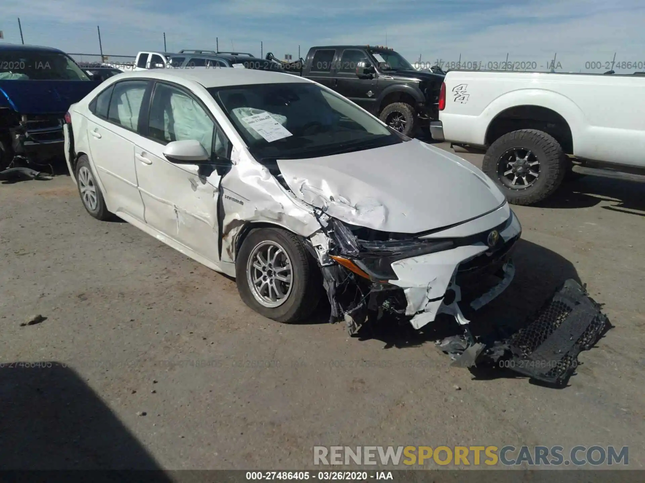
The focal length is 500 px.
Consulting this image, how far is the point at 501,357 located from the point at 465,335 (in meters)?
0.24

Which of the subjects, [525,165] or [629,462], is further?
[525,165]

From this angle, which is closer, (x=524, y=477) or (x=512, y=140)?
(x=524, y=477)

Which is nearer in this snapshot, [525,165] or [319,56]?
[525,165]

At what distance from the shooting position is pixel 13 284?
167 inches

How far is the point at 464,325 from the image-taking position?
3.10m

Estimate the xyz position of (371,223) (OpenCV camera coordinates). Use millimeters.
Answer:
(299, -109, 3094)

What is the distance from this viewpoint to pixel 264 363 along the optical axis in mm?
3227

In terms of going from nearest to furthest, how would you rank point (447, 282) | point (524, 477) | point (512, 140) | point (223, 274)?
point (524, 477), point (447, 282), point (223, 274), point (512, 140)

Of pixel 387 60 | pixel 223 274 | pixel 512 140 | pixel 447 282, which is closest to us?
pixel 447 282

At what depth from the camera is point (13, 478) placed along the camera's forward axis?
237 centimetres

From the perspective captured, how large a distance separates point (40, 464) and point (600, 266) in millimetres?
4643

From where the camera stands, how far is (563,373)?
305 centimetres

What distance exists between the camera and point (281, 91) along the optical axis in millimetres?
4371

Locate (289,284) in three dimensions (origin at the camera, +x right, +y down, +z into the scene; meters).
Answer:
(-0.23, 0.30, 3.53)

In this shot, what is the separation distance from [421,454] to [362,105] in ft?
33.0

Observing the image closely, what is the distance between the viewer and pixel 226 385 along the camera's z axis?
3.04m

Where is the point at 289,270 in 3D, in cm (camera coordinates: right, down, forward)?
(-23, 20, 345)

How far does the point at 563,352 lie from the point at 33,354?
11.3 feet

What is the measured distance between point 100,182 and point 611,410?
15.9 ft

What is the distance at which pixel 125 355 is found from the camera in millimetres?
3309

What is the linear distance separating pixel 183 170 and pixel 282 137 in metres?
0.81

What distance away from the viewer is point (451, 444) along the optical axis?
2.61m
